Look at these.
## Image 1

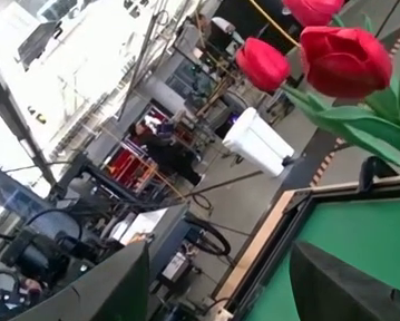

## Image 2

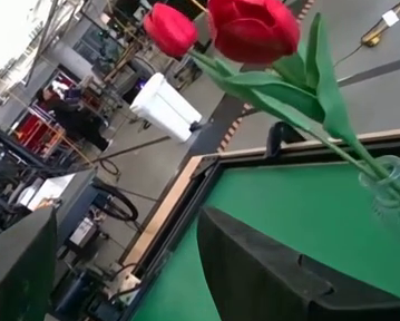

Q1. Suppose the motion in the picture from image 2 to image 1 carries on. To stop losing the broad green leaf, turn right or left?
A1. right

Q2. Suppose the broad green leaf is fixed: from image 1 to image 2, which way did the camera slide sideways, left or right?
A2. right

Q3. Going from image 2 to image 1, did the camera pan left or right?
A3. left

